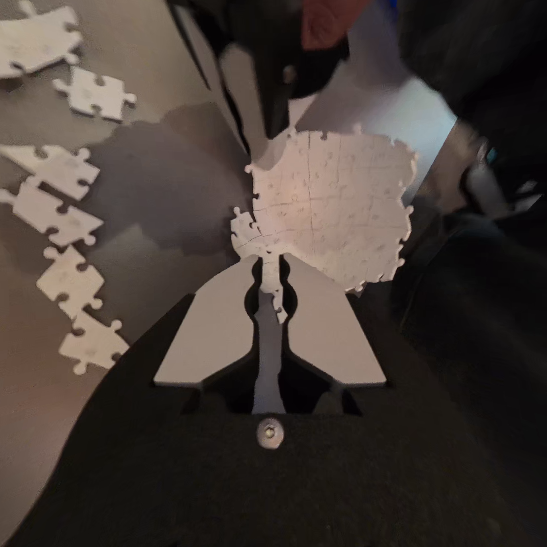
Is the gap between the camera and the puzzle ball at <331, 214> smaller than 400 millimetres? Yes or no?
yes
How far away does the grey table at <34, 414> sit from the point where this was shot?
127 millimetres
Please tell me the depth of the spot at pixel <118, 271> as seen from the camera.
151 millimetres
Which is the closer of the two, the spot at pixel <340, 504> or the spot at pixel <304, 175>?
the spot at pixel <340, 504>
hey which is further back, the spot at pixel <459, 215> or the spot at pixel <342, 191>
the spot at pixel <459, 215>
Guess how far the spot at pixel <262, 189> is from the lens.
192 millimetres
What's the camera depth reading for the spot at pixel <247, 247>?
193 millimetres
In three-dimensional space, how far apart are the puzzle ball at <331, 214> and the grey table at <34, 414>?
227 millimetres
